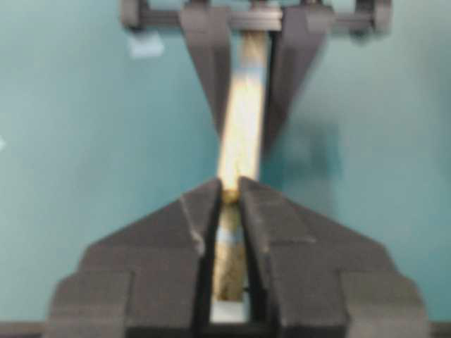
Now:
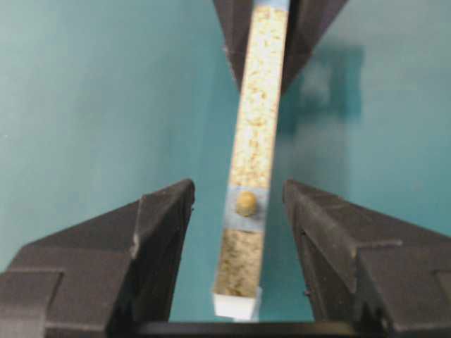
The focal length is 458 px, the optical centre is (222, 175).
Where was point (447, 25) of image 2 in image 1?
[435, 46]
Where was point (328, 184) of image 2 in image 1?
[328, 184]
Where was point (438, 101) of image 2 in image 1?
[434, 107]
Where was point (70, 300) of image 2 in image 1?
on the gripper
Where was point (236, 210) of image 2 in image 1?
moved
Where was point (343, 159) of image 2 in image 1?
[341, 161]
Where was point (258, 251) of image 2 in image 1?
moved
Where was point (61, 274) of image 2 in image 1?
on the gripper
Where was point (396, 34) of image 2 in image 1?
[386, 56]
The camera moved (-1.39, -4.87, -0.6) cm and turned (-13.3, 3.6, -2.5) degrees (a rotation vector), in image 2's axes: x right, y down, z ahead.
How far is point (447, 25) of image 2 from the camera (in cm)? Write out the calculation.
Match in image 1: (435, 46)
Lens distortion: small
With the camera's turn undone = (435, 46) rotated by (13.3, -3.6, 2.5) degrees = (427, -63)
Shift in y = -63 − 25 = -88 px
Pixels from centre = -63 − 175 = -238 px
Depth = (focal length × move down − pixels from centre × move ahead) ÷ shift = (458 × (-4.87) − (-238) × (-0.6)) ÷ (-88) = (-2230.46 − 142.8) ÷ (-88) = -2373.26 ÷ (-88) = 27.0 cm
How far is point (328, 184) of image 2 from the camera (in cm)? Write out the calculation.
Match in image 1: (328, 184)
Lens distortion: small
With the camera's turn undone = (328, 184) rotated by (13.3, -3.6, 2.5) degrees = (302, 81)
Shift in y = 81 − 184 = -103 px
Pixels from centre = 81 − 175 = -94 px
Depth = (focal length × move down − pixels from centre × move ahead) ÷ shift = (458 × (-4.87) − (-94) × (-0.6)) ÷ (-103) = (-2230.46 − 56.4) ÷ (-103) = -2286.86 ÷ (-103) = 22.2 cm
